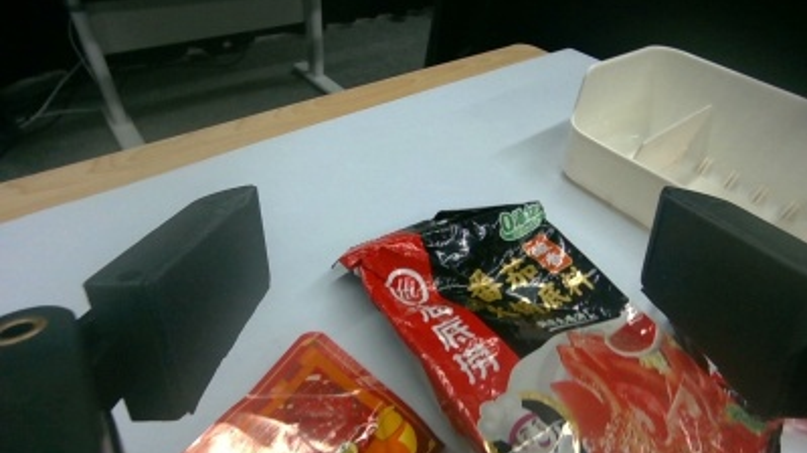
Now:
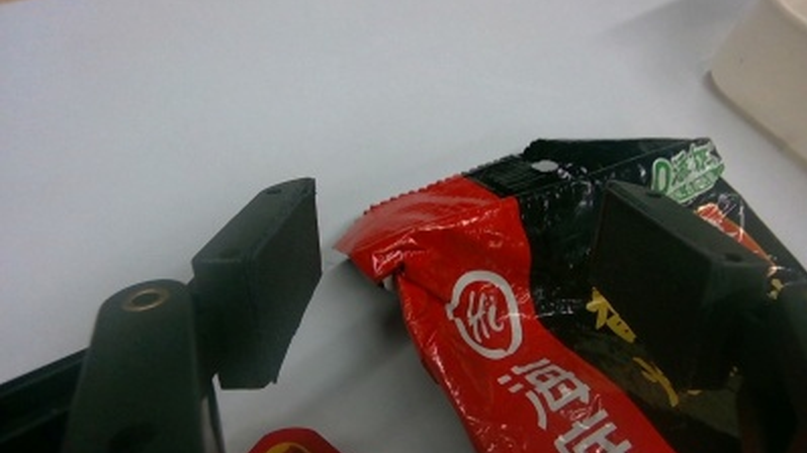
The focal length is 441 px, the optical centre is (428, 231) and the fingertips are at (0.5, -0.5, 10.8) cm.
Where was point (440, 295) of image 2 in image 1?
[381, 276]
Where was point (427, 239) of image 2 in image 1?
[373, 251]
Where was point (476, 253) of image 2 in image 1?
[400, 260]
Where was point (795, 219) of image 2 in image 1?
[616, 244]
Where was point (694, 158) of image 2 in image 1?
[528, 211]
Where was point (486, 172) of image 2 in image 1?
[411, 228]
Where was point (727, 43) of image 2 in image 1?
[565, 154]
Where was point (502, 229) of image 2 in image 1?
[411, 246]
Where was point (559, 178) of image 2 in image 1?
[447, 226]
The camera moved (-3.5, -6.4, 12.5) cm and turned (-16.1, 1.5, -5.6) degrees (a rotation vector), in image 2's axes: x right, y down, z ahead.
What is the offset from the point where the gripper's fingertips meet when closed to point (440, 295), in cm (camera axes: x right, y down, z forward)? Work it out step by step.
Match in image 1: (381, 276)
Lens distortion: small
With the camera's turn undone = (381, 276) rotated by (16.1, -1.5, 5.6) degrees = (370, 146)
Shift in y = 146 - 295 = -149 px
Pixels from centre = 146 - 231 = -85 px
Depth = (focal length × move down - pixels from centre × move ahead) / shift = (441 × (-6.4) - (-85) × 12.5) / (-149) = (-2822.4 - (-1062.5)) / (-149) = -1759.9 / (-149) = 11.8 cm
Right of the camera = (x - centre x) × depth / focal length = (440 - 428) × 11.8 / 441 = 0.3 cm
Down from the camera = (y - centre y) × depth / focal length = (295 - 231) × 11.8 / 441 = 1.7 cm
From the fingertips = (right, down, depth) - fingertips = (0.3, 1.7, 11.8) - (0.5, -0.5, 10.8) = (-0.2, 2.2, 1.0) cm
Would the fingertips close on that exact spot? no
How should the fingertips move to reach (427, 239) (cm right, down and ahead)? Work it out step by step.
Match in image 1: (373, 251)
Lens distortion: small
With the camera's turn undone = (373, 251) rotated by (16.1, -1.5, 5.6) degrees = (364, 119)
Shift in y = 119 - 239 = -120 px
Pixels from centre = 119 - 231 = -112 px
Depth = (focal length × move down - pixels from centre × move ahead) / shift = (441 × (-6.4) - (-112) × 12.5) / (-120) = (-2822.4 - (-1400)) / (-120) = -1422.4 / (-120) = 11.9 cm
Right of the camera = (x - centre x) × depth / focal length = (427 - 428) × 11.9 / 441 = 0.0 cm
Down from the camera = (y - centre y) × depth / focal length = (239 - 231) × 11.9 / 441 = 0.2 cm
From the fingertips = (right, down, depth) - fingertips = (0.0, 0.2, 11.9) - (0.5, -0.5, 10.8) = (-0.5, 0.7, 1.1) cm
Would the fingertips close on that exact spot? maybe
